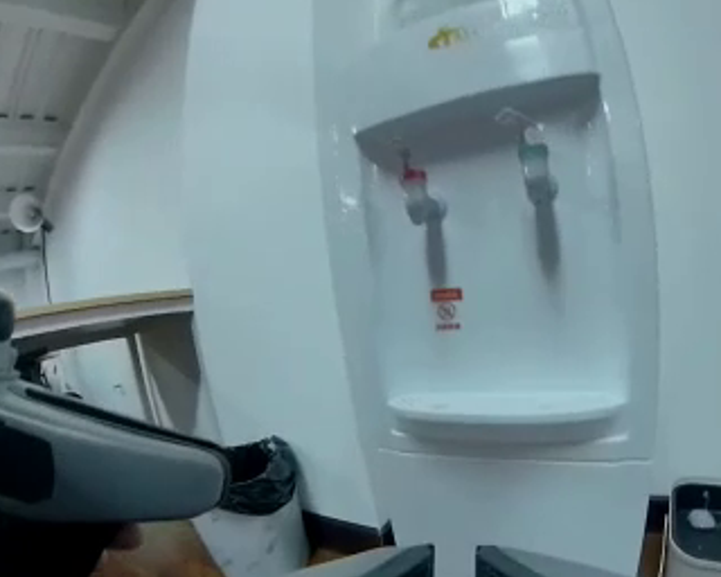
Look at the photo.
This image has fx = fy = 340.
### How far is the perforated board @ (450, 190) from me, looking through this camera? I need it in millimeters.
Can't see any perforated board.

### Do you have the small red-and-white sticker in sight? Yes or no?
Yes.

